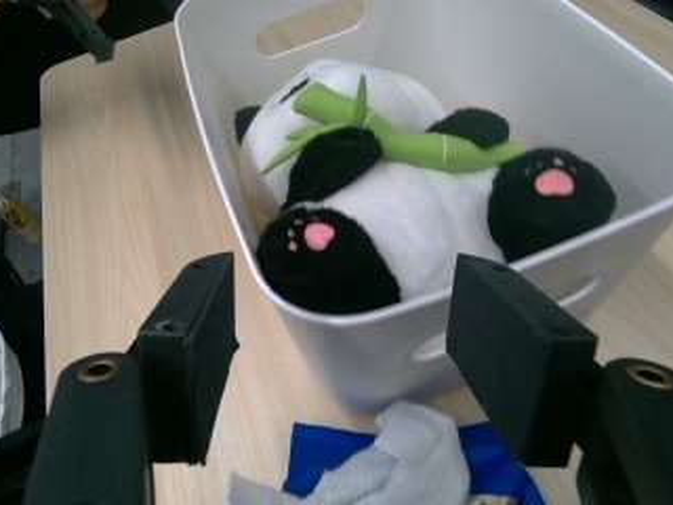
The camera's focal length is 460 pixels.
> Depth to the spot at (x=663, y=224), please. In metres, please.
0.171 metres
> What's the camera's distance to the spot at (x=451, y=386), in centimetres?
26.2 centimetres
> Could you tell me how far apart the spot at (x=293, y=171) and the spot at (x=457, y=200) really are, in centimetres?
8.3 centimetres
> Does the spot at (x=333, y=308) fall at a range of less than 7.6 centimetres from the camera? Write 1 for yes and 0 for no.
0
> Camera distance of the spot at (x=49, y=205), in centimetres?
40.5 centimetres
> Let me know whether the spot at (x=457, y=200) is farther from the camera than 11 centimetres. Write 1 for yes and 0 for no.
1
